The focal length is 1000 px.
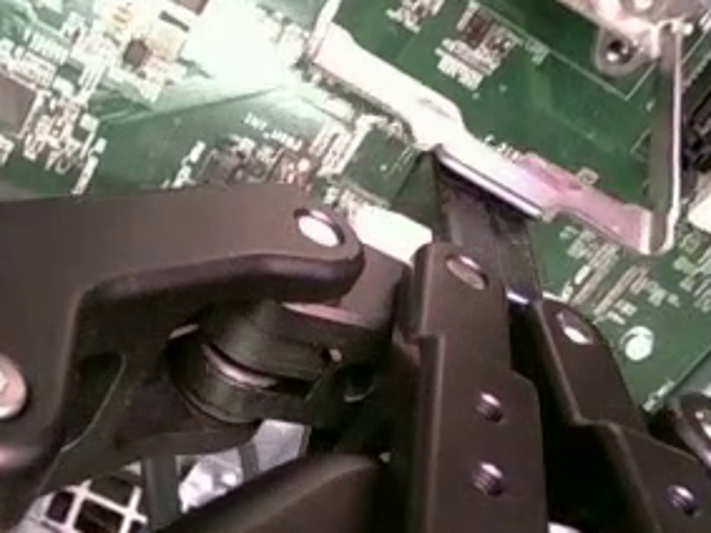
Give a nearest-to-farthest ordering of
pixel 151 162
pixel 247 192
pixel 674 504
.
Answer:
pixel 674 504 < pixel 247 192 < pixel 151 162

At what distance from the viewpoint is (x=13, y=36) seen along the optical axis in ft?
0.654

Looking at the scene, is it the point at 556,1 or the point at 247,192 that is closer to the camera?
the point at 247,192

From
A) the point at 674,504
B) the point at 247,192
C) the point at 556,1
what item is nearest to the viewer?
the point at 674,504

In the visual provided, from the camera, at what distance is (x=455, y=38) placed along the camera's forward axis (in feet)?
0.641

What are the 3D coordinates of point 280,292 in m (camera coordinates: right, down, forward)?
(-0.008, 0.003, 0.107)

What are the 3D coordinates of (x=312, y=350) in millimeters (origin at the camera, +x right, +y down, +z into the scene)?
(-5, 9, 112)

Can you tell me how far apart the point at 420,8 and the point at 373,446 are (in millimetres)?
114

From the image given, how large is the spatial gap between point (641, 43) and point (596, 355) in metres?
0.090

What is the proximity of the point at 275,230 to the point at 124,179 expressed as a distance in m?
0.113

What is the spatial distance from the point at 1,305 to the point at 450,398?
40 millimetres

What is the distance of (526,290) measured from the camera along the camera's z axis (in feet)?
0.438

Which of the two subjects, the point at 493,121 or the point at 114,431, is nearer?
the point at 114,431

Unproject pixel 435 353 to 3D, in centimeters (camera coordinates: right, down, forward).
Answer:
(0.8, 0.9, 9.9)

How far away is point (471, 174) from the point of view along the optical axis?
15.7 cm

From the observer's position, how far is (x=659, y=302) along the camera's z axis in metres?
0.223

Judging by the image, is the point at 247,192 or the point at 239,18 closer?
the point at 247,192

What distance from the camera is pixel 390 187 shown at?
0.695 ft

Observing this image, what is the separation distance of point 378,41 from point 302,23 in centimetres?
1.5

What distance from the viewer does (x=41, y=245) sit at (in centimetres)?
8.8

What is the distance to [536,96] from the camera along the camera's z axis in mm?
200

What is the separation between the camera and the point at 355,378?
117mm
